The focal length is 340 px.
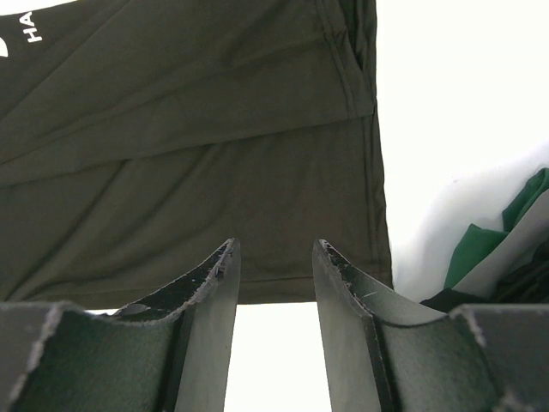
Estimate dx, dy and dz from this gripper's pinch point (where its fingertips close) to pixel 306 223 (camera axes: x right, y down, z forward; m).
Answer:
(0.026, -0.004, 0.146)

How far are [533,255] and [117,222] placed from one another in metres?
0.349

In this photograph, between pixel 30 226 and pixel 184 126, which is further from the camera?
pixel 30 226

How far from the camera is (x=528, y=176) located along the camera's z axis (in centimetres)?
26.1

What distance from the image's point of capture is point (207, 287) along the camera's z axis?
9.0cm

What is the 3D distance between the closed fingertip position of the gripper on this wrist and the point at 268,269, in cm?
16.6

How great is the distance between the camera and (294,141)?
28.0 centimetres

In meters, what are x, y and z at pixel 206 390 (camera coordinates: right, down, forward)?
(-0.018, 0.046, 0.083)

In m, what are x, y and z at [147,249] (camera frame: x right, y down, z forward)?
(-0.127, 0.040, 0.324)

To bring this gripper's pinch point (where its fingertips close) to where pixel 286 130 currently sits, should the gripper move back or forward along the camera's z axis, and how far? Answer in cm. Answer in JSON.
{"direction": "forward", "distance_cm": 12.9}

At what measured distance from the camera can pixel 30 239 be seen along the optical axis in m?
0.342

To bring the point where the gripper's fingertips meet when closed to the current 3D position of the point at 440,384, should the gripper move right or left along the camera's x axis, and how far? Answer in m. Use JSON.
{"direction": "right", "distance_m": 0.021}

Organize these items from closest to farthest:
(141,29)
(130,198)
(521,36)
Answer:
(521,36), (141,29), (130,198)

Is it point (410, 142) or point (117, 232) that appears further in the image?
point (117, 232)

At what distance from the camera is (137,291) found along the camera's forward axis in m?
0.335

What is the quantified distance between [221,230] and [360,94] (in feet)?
0.546

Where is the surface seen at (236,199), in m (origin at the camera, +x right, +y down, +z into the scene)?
(-0.038, -0.008, 0.301)

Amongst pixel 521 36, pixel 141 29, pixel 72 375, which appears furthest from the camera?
pixel 141 29

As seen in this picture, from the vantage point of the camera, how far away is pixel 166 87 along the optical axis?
0.934ft

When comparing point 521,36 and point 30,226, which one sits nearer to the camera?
point 521,36

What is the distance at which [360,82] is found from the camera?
258 mm

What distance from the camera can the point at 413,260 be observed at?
0.950 feet

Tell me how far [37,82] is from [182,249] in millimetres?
201

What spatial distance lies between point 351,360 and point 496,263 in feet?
0.739

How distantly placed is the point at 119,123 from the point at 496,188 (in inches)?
12.77

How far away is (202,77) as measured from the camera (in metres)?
0.278
